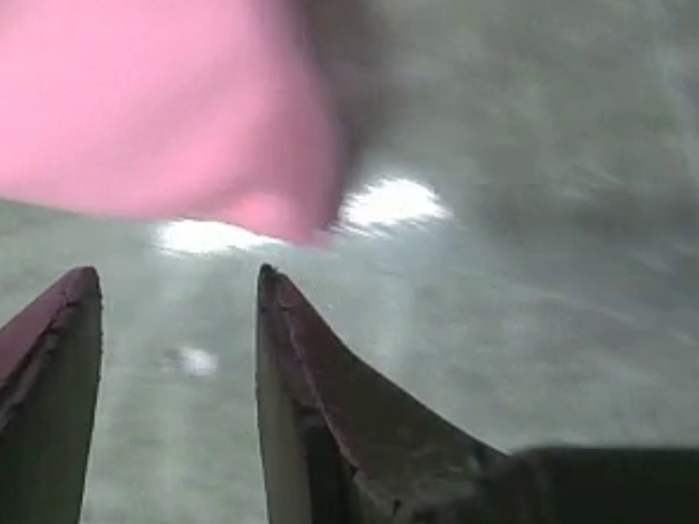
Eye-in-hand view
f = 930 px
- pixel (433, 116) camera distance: 6.8 inches
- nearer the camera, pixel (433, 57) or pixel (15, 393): pixel (15, 393)
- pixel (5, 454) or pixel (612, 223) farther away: pixel (612, 223)
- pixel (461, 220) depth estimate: 7.0 inches
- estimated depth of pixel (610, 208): 6.6 inches
